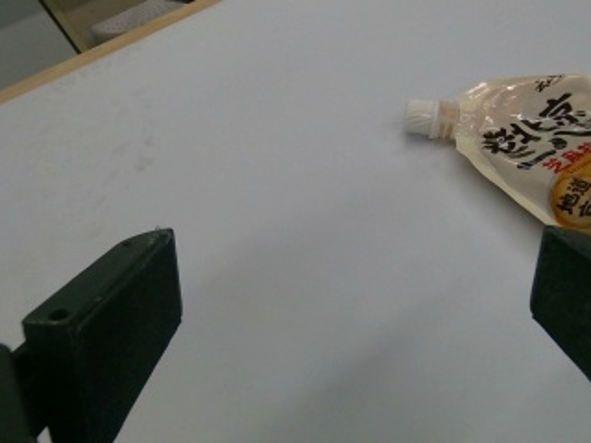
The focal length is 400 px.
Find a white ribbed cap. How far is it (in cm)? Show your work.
Location: (422, 117)
Endpoints: (405, 119), (438, 119)
Apparent size = 438 - 405 = 33 px
True size ~ 1.7 cm
Depth = focal length * true size / apparent size = 400 * 1.7 / 33 = 20.6 cm
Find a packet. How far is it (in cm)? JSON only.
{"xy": [584, 157], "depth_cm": 16.9}
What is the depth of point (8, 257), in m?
0.229
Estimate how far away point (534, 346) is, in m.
0.143
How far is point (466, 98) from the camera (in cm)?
21.3
